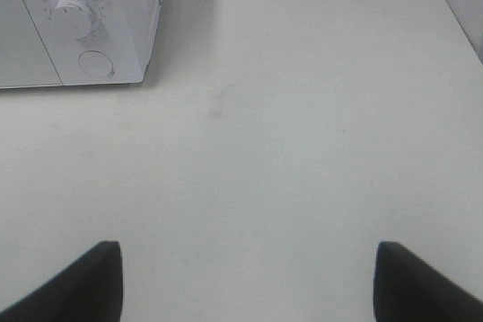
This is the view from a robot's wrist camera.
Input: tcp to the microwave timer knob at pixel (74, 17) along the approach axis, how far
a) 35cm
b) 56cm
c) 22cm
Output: a) 35cm
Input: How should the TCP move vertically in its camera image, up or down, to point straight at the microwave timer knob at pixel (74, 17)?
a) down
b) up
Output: b) up
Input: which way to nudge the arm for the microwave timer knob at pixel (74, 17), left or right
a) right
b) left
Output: b) left
